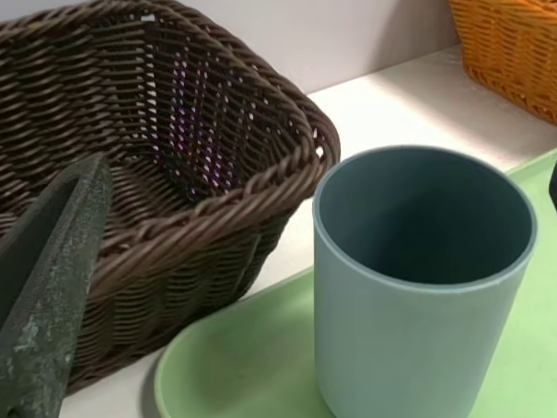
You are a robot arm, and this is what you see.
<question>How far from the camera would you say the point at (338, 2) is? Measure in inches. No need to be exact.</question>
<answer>Maybe 17 in.</answer>
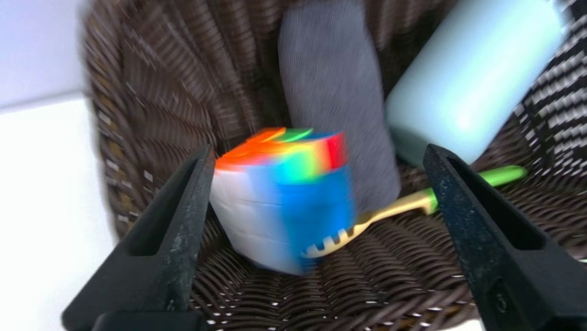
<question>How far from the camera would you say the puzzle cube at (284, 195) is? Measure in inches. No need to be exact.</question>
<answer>Maybe 7 in.</answer>
